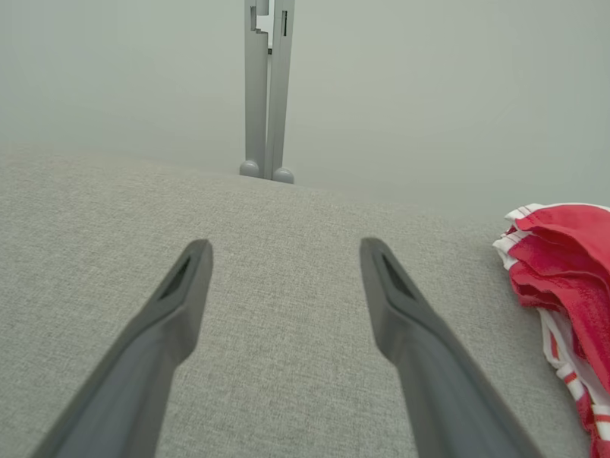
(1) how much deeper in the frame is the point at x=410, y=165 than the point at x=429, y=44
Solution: about 11cm
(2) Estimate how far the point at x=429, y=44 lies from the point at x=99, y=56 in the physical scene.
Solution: about 57cm
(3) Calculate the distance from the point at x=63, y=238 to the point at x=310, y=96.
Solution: about 46cm
